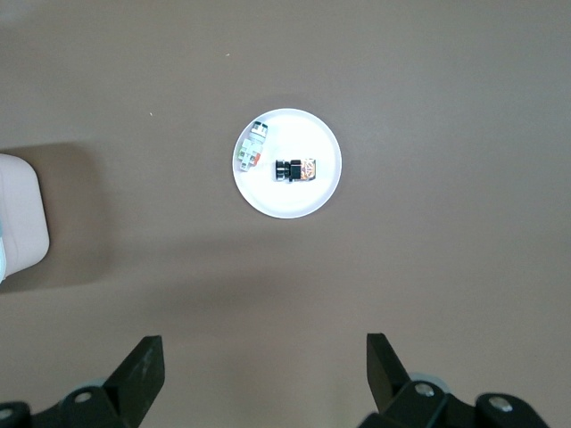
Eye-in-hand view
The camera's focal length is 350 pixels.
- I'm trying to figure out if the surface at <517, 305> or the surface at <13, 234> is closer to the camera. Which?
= surface at <13, 234>
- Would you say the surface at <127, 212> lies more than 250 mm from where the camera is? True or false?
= True
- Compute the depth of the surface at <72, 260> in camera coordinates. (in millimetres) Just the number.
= 628
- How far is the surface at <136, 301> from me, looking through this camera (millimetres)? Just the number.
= 633
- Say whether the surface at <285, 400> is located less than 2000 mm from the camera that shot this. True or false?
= True
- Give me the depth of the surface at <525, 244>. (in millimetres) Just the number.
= 603
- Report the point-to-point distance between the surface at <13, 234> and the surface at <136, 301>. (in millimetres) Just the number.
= 221
